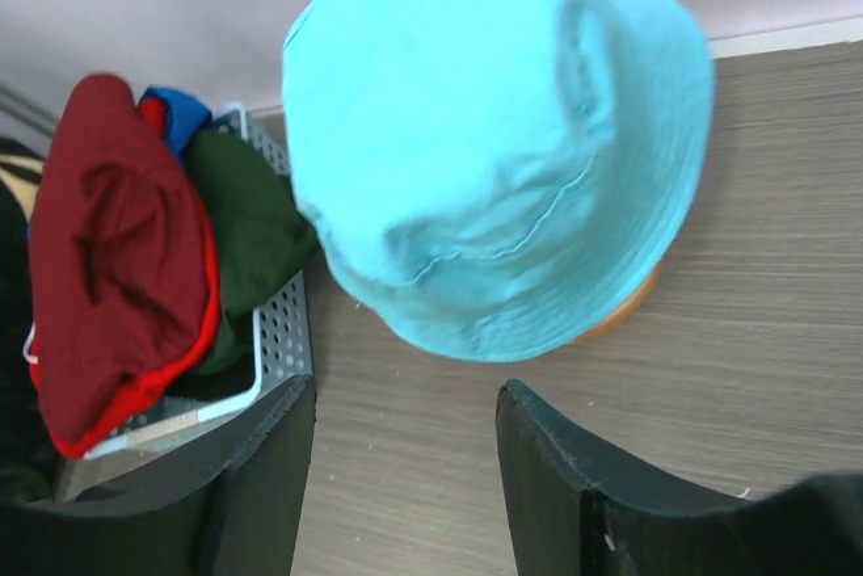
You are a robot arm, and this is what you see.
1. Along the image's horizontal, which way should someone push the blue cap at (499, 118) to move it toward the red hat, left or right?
Left
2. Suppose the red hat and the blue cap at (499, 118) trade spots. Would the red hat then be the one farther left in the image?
No
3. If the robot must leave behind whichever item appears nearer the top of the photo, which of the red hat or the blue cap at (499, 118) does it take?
The red hat
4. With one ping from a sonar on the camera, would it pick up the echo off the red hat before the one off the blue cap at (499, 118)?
No
